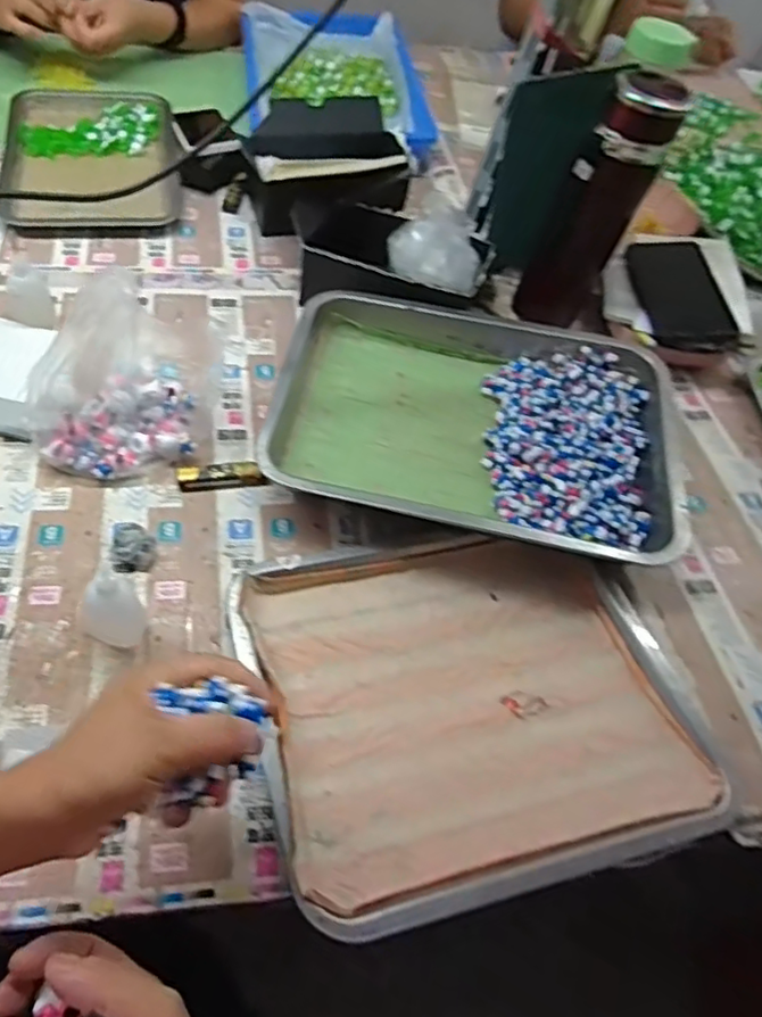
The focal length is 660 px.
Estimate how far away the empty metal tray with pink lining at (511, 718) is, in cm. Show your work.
Edges: (285, 867), (707, 740)
Physical span: about 32.1 cm
Apparent span = sqrt((707 - 285)^2 + (867 - 740)^2) = 441 px
Depth = focal length * physical span / apparent span = 660 * 32.1 / 441 = 48.0 cm
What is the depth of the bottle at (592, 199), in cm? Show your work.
Edges: (666, 75), (532, 322)
Physical span: about 27.1 cm
Apparent span = sqrt((666 - 532)^2 + (322 - 75)^2) = 281 px
Depth = focal length * physical span / apparent span = 660 * 27.1 / 281 = 63.7 cm
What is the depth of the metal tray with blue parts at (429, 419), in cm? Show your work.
Edges: (261, 430), (691, 527)
Physical span: about 41.3 cm
Apparent span = sqrt((691 - 261)^2 + (527 - 430)^2) = 441 px
Depth = focal length * physical span / apparent span = 660 * 41.3 / 441 = 61.8 cm
